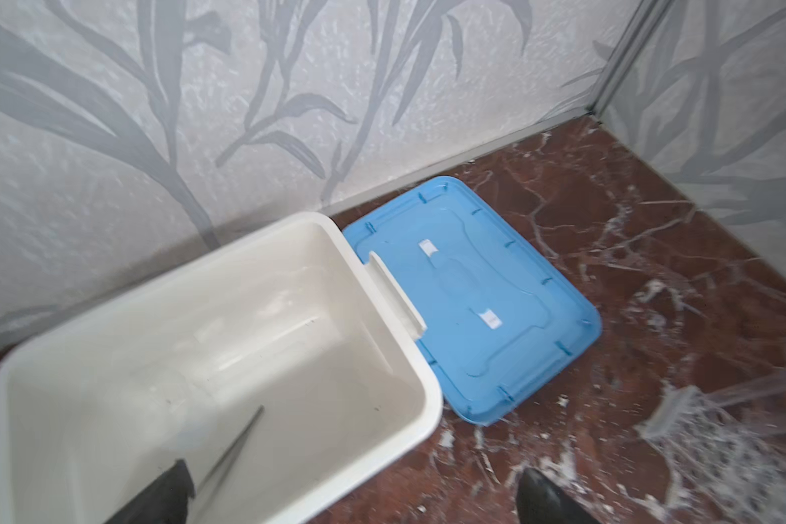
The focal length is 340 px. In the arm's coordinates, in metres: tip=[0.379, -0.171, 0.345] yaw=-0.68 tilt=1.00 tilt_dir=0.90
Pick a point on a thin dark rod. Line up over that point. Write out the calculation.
Thin dark rod: at (231, 450)
Spot straight below the gripper: (354, 507)
Offset right in the picture: about -0.150 m
Offset up in the picture: about 0.059 m
Picture right, in the arm's axes = (cos(yaw), sin(yaw)) = (cos(-0.68), sin(-0.68)) = (0.778, -0.629)
Picture up, in the arm's axes = (-sin(yaw), cos(yaw)) = (0.629, 0.778)
Move = offset right * picture right + offset up * picture up = -0.150 * (0.778, -0.629) + 0.059 * (0.629, 0.778) = (-0.080, 0.140) m
Target = tip + move = (0.379, -0.171) + (-0.080, 0.140) = (0.299, -0.031) m
Length of the move = sqrt((-0.080)^2 + 0.140^2) = 0.161 m
Lined up before moving (within 0.02 m)? 0.161 >= 0.02, so no
